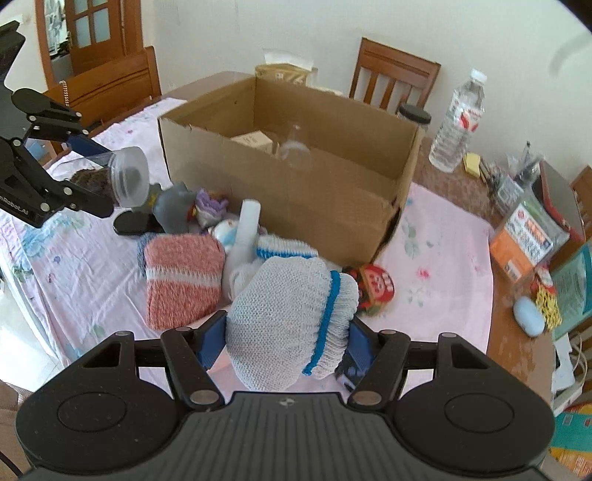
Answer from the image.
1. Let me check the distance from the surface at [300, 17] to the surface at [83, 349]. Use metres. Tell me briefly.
Approximately 1.553 m.
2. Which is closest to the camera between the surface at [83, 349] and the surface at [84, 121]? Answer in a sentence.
It looks like the surface at [83, 349] is nearer.
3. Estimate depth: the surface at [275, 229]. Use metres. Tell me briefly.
Close to 0.311 m.
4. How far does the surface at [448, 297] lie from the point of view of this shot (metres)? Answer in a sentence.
I'd say 0.285 m.
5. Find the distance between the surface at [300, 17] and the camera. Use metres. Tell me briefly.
1.014 m from the camera.
